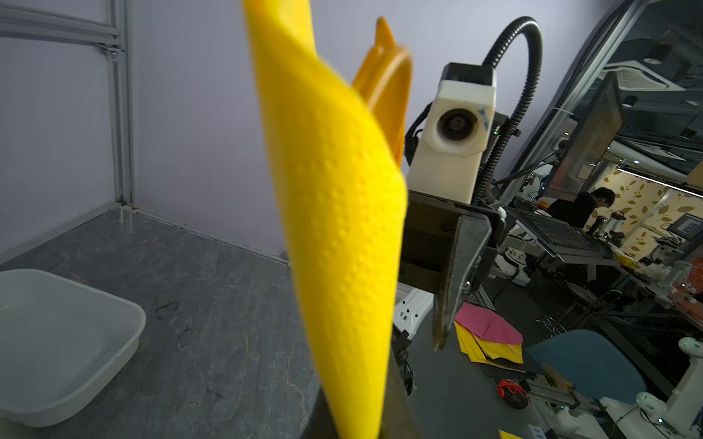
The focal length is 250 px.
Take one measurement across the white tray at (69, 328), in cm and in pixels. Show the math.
True size ≈ 19.3 cm
Edge pixels: (72, 281), (72, 415)
Size in the image = 415 - 281 = 134 px
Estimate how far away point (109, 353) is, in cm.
41.2
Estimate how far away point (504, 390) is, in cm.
6.7
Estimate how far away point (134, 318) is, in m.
0.42
